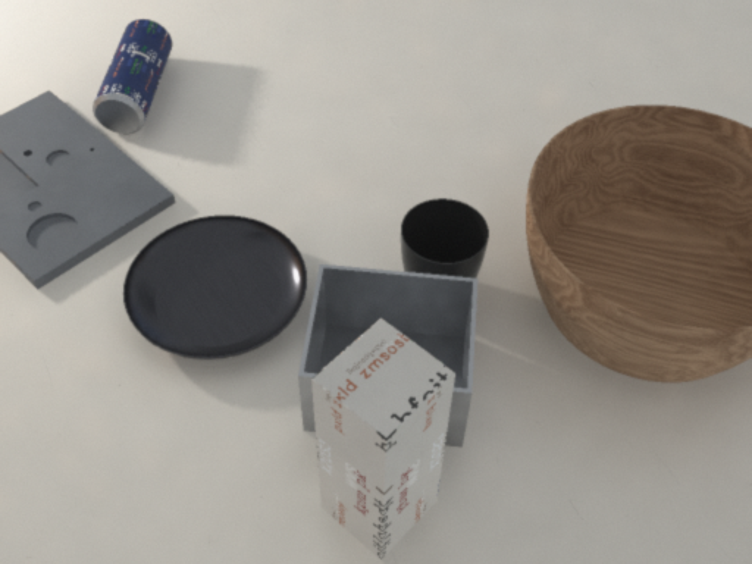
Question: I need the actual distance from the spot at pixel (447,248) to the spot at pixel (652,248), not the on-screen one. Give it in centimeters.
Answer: 19.8 centimeters

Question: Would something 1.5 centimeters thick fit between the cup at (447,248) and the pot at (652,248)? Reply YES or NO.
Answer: YES

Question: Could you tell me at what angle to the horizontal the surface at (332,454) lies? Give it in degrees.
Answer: 90 deg

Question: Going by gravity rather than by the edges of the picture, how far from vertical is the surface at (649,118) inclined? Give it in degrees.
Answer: 4 deg

